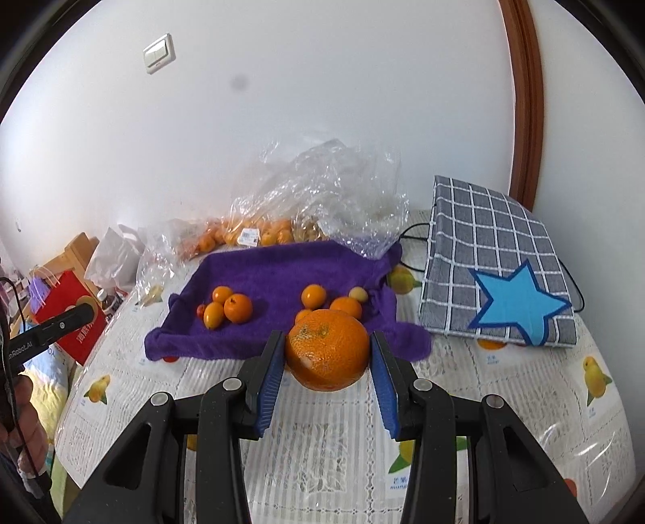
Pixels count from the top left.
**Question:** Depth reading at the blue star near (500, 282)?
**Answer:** About 29.3 cm

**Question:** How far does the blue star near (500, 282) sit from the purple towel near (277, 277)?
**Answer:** About 35.2 cm

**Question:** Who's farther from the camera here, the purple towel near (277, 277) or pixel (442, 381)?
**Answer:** The purple towel near (277, 277)

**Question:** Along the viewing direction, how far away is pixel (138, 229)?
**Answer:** About 65.2 cm

